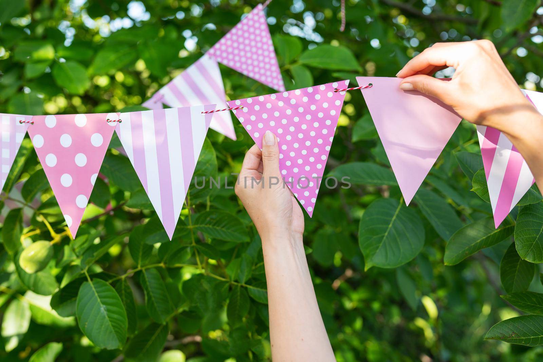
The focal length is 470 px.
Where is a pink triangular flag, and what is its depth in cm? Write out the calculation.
Pixel: (505, 167)
Endpoints: (496, 228), (523, 90)
Span in pixels = sqrt((523 - 496)^2 + (228 - 90)^2) = 141 px
True span: about 16.2 cm
Distance from the camera = focal length * true span / span in pixels = 470 * 16.2 / 141 = 54.0 cm
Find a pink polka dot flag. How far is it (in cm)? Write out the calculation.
Pixel: (296, 132)
Endpoints: (285, 92), (312, 215)
Span in pixels = sqrt((312 - 285)^2 + (215 - 92)^2) = 126 px
True span: about 15.6 cm
Distance from the camera = focal length * true span / span in pixels = 470 * 15.6 / 126 = 58.2 cm
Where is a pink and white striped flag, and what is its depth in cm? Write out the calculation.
Pixel: (165, 154)
Endpoints: (166, 108), (170, 239)
Span in pixels = sqrt((170 - 166)^2 + (239 - 108)^2) = 131 px
True span: about 15.9 cm
Distance from the camera = focal length * true span / span in pixels = 470 * 15.9 / 131 = 57.0 cm
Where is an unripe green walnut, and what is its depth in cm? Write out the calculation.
Pixel: (36, 256)
Endpoints: (23, 268), (50, 244)
Span in pixels = sqrt((50 - 23)^2 + (268 - 244)^2) = 36 px
True span: about 4.9 cm
Distance from the camera = focal length * true span / span in pixels = 470 * 4.9 / 36 = 64.0 cm
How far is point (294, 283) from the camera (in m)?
0.525
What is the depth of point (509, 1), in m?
0.821
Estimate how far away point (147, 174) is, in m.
0.575
